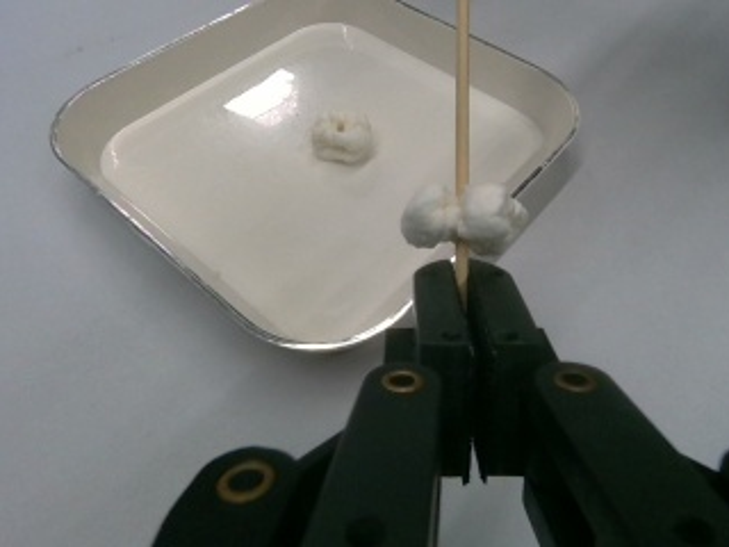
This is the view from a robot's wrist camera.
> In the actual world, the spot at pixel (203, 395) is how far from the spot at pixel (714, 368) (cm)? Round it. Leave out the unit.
15
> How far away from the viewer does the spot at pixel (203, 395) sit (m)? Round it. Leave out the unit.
0.14
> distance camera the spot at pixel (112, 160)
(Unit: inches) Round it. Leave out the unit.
8
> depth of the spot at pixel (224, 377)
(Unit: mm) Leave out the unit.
146
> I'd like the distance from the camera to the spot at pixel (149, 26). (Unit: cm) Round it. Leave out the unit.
25
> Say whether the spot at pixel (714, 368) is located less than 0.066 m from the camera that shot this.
No
